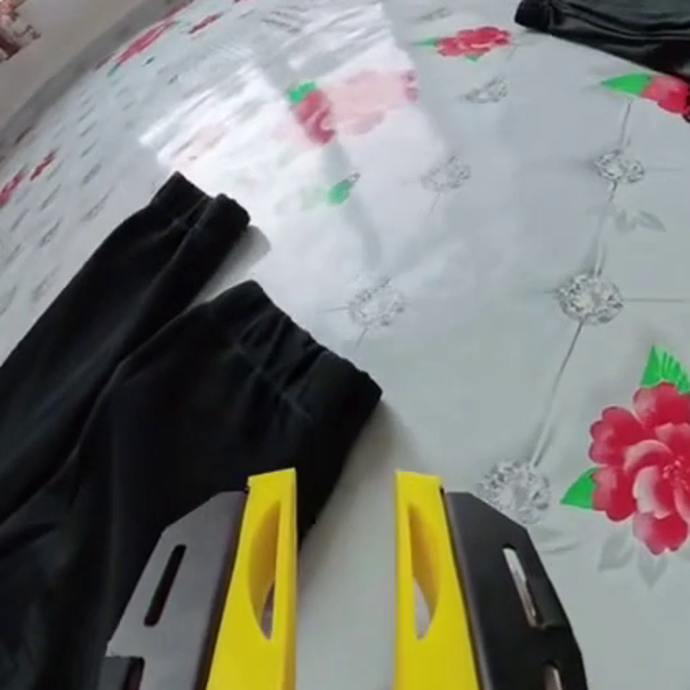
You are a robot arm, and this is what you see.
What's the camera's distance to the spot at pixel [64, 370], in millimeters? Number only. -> 364
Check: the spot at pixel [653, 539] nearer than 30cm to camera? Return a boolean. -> True
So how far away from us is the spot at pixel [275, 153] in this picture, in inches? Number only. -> 16.1
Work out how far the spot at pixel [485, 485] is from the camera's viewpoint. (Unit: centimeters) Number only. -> 19.0
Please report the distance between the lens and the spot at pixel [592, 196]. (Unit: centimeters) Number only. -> 25.9
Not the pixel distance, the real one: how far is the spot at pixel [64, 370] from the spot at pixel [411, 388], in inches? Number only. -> 12.0
